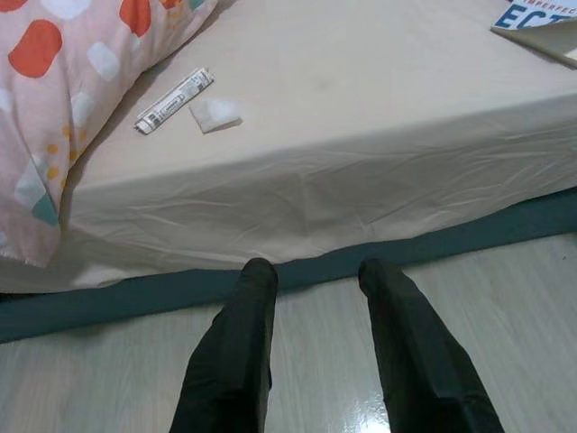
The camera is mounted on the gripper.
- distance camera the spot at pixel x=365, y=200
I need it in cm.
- about 56.4 cm
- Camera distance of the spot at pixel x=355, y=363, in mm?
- about 707 mm
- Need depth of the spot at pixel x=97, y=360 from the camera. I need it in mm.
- about 801 mm
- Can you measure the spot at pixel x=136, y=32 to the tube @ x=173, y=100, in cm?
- about 10.2 cm
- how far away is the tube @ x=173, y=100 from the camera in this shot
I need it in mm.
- about 544 mm
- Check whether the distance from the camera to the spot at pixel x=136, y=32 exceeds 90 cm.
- no
